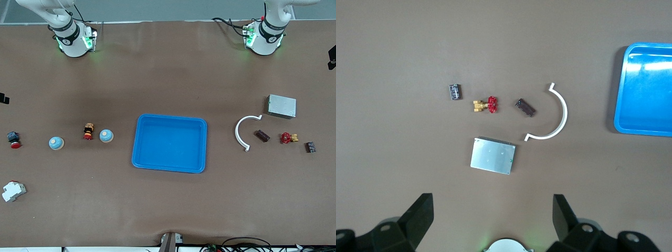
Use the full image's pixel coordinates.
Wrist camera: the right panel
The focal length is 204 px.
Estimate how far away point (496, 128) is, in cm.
66.9
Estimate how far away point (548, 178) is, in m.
0.687
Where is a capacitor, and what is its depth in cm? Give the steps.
Position in the image: (525, 107)
Endpoints: (517, 101), (534, 114)
Span in the image = sqrt((534 - 517)^2 + (114 - 101)^2) = 21 px
True span: about 6.5 cm
Distance from the camera = focal length * true span / span in the image = 204 * 6.5 / 21 = 63.1 cm
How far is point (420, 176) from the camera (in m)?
0.714
